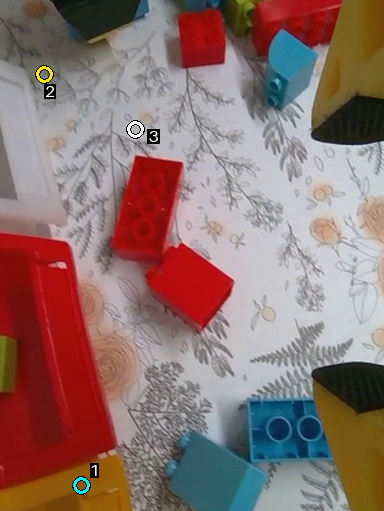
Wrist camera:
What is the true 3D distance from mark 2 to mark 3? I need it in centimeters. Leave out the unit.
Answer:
9
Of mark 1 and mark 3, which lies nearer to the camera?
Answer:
mark 1
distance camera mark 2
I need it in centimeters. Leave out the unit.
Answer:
34
